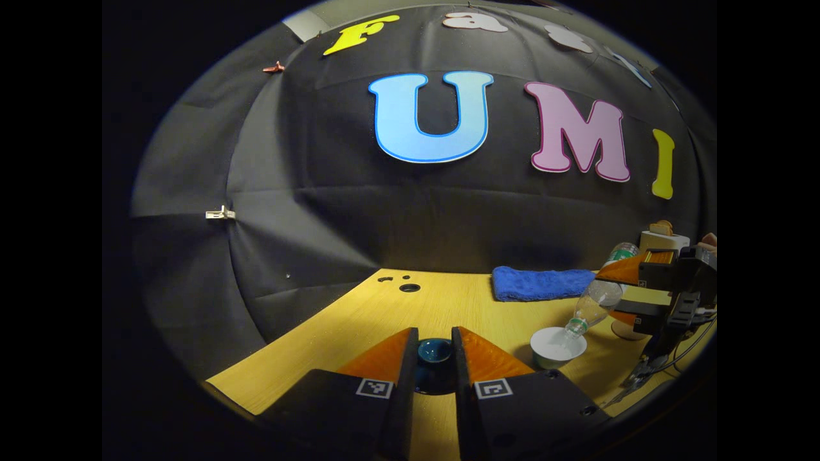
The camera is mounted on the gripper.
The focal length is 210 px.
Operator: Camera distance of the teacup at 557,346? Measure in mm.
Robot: 165 millimeters
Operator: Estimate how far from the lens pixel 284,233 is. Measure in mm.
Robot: 566 millimeters
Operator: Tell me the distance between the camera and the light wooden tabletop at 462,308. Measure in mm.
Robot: 400 millimeters
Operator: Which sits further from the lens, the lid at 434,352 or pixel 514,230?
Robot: pixel 514,230
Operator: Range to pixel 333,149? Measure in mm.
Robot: 510 millimeters
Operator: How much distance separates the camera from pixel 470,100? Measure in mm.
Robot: 393 millimeters
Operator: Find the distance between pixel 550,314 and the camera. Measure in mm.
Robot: 308 millimeters
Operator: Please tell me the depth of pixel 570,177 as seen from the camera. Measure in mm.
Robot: 388 millimeters
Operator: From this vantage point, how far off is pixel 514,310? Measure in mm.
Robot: 359 millimeters
